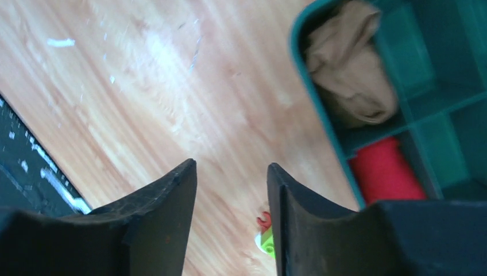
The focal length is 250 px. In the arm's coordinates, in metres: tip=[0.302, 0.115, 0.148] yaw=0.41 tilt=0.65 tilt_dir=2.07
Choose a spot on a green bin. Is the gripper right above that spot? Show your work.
Green bin: at (430, 37)
Going straight down, the gripper lands at: (245, 125)
Error right in the image ≈ 0.174 m
Error up in the image ≈ 0.088 m
Image right, in the arm's axes = (cos(yaw), sin(yaw)) = (cos(0.41), sin(0.41)) = (0.917, 0.399)
Image up, in the arm's axes = (-sin(yaw), cos(yaw)) = (-0.399, 0.917)
Move = error right * image right + error up * image up = 0.174 * (0.917, 0.399) + 0.088 * (-0.399, 0.917) = (0.124, 0.150) m
Target = tip + move = (0.302, 0.115) + (0.124, 0.150) = (0.426, 0.265) m
Length of the move = sqrt(0.124^2 + 0.150^2) = 0.195 m
Lined up (within 0.02 m)? 0.195 >= 0.02, so no
